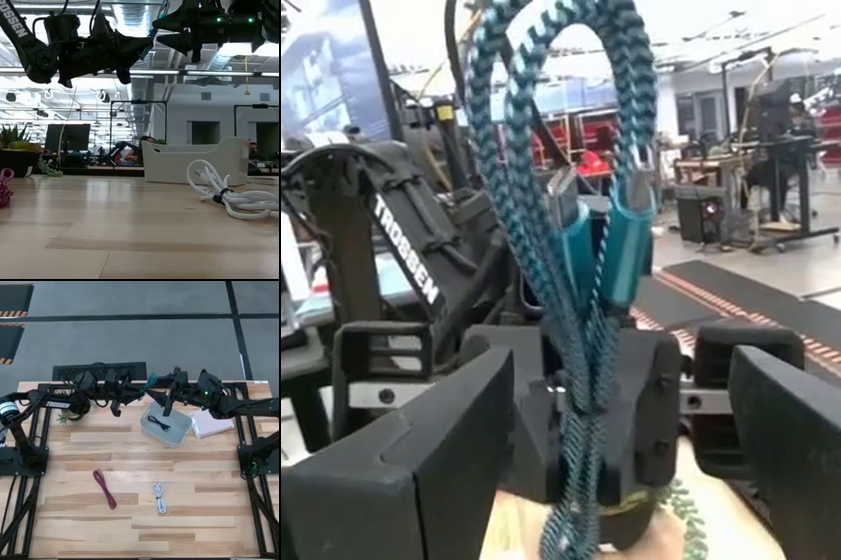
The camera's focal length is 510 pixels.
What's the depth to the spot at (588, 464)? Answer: 124 mm.
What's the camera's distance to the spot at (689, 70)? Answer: 5278 mm.
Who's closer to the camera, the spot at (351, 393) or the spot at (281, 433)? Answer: The spot at (351, 393).
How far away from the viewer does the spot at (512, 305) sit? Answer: 289 mm.
